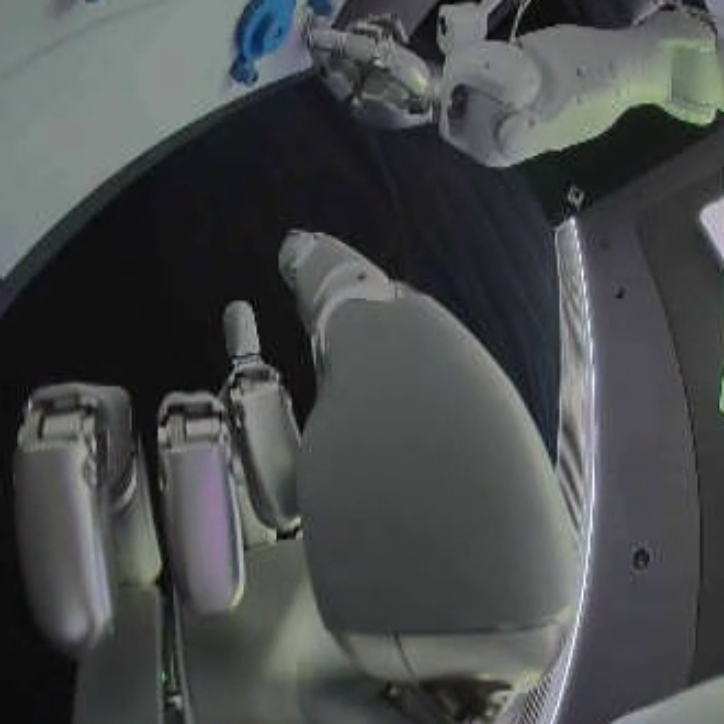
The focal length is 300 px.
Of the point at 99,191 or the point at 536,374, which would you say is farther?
the point at 536,374

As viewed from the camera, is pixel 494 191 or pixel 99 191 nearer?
pixel 99 191

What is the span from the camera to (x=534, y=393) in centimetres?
132.5

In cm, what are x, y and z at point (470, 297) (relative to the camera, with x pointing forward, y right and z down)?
(111.3, 42.7, -20.1)

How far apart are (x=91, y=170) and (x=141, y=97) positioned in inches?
2.09

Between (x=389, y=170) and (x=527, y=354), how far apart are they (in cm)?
95.4

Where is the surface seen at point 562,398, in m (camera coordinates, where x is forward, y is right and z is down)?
(1.579, 1.222, 0.170)

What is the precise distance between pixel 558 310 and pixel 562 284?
0.323 meters

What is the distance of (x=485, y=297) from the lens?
46.75 inches

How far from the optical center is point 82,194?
0.440 ft

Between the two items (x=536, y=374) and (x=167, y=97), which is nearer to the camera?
(x=167, y=97)

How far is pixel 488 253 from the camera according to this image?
4.264ft

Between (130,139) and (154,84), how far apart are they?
0.127ft

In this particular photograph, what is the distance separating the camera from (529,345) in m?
1.387

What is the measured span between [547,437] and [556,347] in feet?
1.808

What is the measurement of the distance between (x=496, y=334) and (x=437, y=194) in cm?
52.4

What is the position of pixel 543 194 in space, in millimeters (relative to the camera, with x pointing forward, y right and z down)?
(2350, 1722, -1237)

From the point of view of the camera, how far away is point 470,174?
4.614 feet

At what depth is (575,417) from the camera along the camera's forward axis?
1.475 meters

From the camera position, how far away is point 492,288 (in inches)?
49.06

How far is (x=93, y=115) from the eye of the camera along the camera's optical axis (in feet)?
0.335
